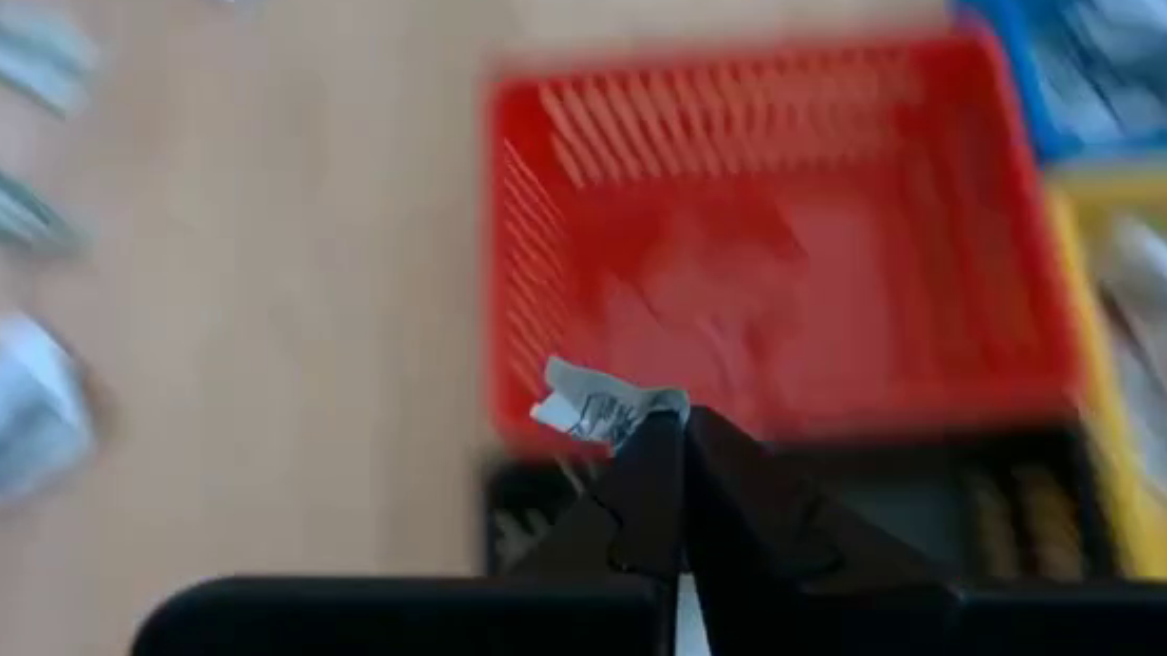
Give the horizontal direction the red tray seen at (x=771, y=249) has to move in to be centred in the image. Answer in JSON.

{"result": "left"}

Hey, can you tell me if the red tray seen at (x=771, y=249) is narrower than 10cm? Answer in JSON.

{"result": false}

